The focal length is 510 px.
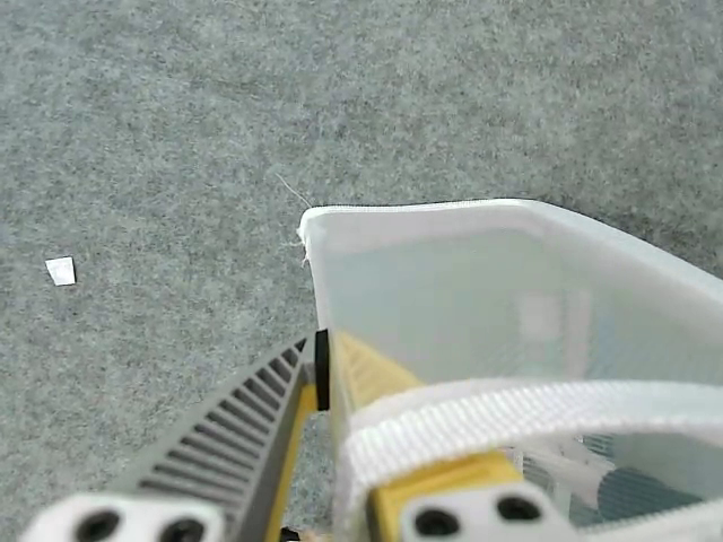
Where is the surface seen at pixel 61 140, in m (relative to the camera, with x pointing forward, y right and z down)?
(0.262, -0.145, -0.063)

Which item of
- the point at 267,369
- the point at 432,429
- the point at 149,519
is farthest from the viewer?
the point at 267,369

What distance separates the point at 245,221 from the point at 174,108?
6.7cm

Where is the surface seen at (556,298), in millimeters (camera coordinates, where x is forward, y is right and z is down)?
(255, 102, 16)

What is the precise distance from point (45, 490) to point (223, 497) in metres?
0.256

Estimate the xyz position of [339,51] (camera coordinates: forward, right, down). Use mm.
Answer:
(264, -5, -109)

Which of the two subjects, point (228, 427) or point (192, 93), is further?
point (192, 93)

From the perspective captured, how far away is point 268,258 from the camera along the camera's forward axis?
26.9 cm

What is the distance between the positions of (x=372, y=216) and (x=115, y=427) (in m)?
0.175

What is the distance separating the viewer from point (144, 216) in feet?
0.871

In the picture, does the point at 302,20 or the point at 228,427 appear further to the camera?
the point at 302,20

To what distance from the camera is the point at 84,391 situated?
0.271 meters

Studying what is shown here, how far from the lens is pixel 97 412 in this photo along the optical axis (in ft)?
0.892

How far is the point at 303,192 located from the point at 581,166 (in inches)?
5.78

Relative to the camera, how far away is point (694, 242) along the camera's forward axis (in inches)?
10.89

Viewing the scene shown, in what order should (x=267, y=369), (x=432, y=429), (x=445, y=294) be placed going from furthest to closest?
(x=445, y=294)
(x=267, y=369)
(x=432, y=429)

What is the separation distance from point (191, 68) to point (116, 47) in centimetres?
3.8

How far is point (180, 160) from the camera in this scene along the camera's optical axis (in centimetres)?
26.4

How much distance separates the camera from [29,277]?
265 mm

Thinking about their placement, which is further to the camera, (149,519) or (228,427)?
(228,427)

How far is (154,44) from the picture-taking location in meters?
0.260

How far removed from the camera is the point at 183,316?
27.0 cm

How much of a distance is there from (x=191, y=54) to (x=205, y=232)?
0.089 meters
